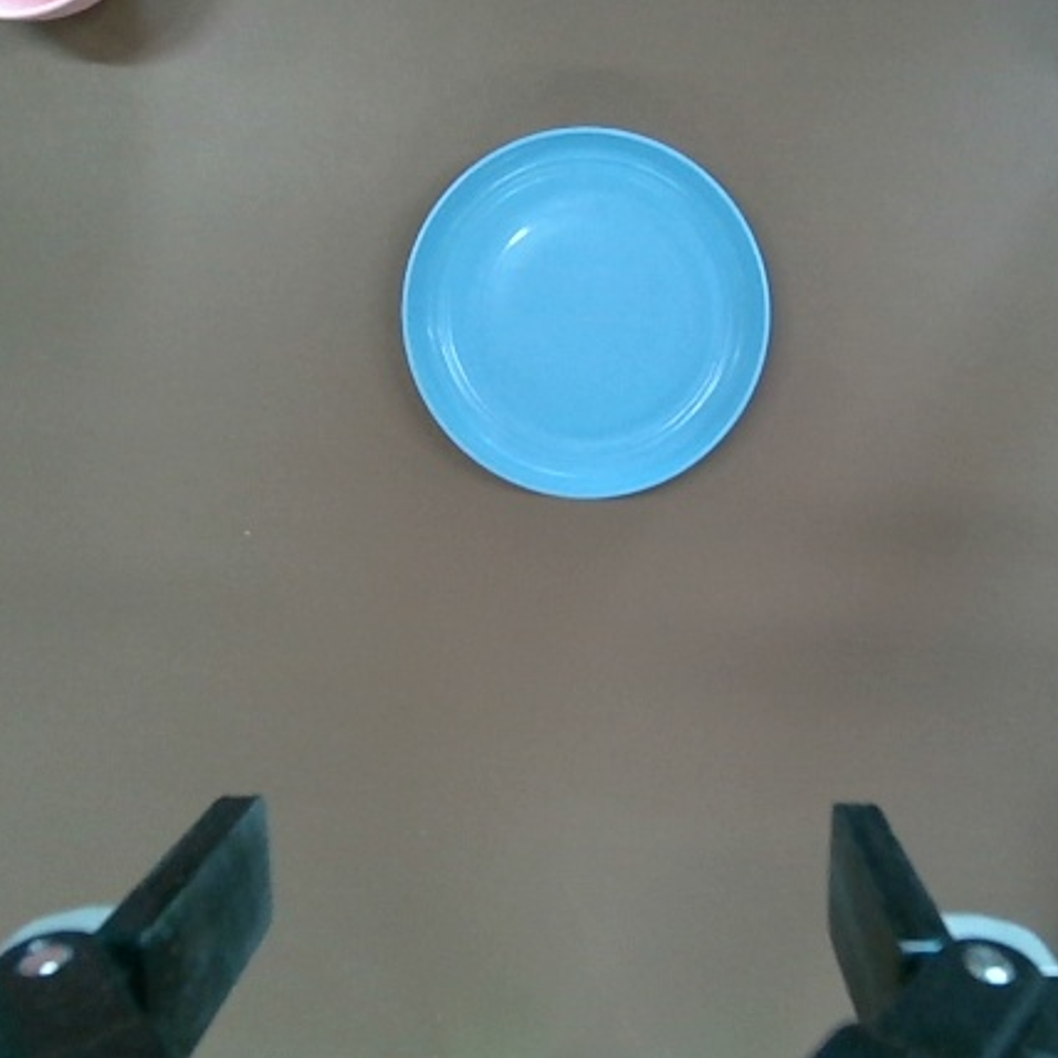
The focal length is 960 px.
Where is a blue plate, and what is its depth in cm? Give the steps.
Position in the image: (584, 307)
Opposite edges: (587, 129), (587, 498)
Size in the image = 498 - 129 = 369 px
Physical size ~ 20.0 cm
Distance = focal length * physical size / size in the image = 960 * 20.0 / 369 = 52.0 cm
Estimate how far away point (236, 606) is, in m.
0.572
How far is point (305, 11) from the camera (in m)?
0.504
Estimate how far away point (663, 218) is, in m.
0.522
